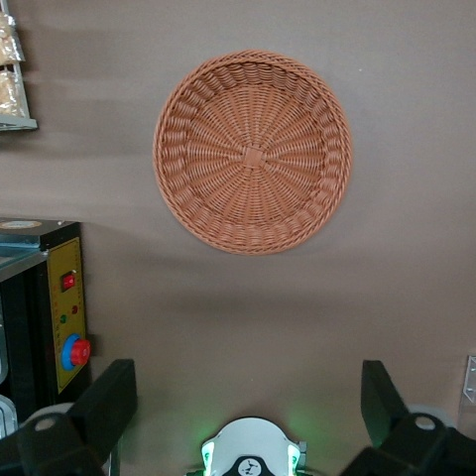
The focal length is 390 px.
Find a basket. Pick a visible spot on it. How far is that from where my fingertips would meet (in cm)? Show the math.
Where the fingertips would meet: pixel (251, 366), depth ≈ 16.3 cm
Basket: pixel (254, 151), depth ≈ 60.7 cm
Forward = object depth − fingertip depth = 60.7 − 16.3 = 44.4 cm
Right of the fingertips ≈ -2.9 cm
Down from the fingertips ≈ -19.7 cm
Distance = √(forward² + right² + down²) = √(44.4² + (-2.9)² + (-19.7)²) = 48.7 cm
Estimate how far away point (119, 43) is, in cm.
57.7
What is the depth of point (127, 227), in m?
0.642
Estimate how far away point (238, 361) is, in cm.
70.3
